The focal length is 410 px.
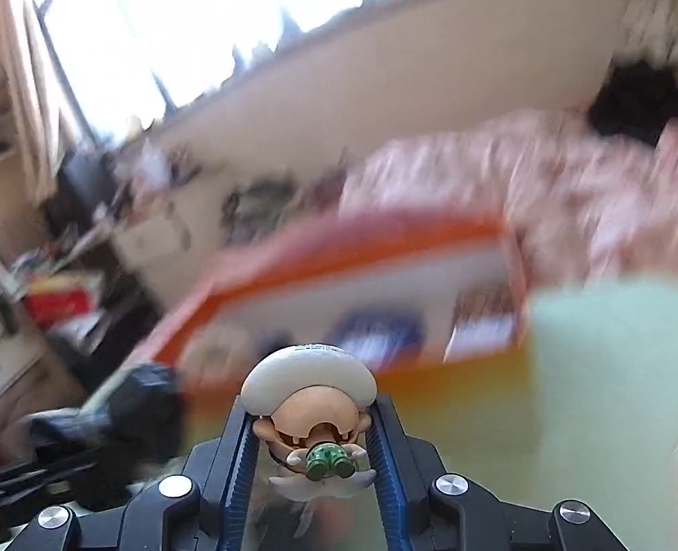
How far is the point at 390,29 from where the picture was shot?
45.43 inches

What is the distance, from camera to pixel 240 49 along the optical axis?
4.632ft

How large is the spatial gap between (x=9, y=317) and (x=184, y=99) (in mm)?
1243

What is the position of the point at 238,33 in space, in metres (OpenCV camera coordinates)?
(-0.378, -0.967, 1.414)

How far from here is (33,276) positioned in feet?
4.97

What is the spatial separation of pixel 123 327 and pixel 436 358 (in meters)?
1.69

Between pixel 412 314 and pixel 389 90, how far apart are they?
1.18 meters

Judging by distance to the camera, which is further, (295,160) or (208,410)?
(295,160)

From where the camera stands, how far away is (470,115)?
1.21m

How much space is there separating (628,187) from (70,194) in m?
2.15

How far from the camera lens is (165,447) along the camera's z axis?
145 millimetres

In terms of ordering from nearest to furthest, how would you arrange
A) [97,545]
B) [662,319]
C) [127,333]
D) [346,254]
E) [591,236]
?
[97,545], [662,319], [346,254], [591,236], [127,333]

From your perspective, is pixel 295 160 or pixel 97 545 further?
pixel 295 160

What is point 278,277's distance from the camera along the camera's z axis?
317 millimetres

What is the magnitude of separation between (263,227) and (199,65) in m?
0.78

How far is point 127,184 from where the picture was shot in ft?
5.75

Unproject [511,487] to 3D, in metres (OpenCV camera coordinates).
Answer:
(0.079, 0.093, 0.156)

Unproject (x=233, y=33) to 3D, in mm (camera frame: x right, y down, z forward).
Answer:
(-399, -973, 1419)

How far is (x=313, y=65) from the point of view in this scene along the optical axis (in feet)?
4.28

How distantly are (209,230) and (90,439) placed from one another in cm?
140.7

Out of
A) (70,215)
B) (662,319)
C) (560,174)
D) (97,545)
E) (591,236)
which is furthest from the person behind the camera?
(70,215)

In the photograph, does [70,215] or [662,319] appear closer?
[662,319]

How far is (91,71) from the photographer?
1.69m
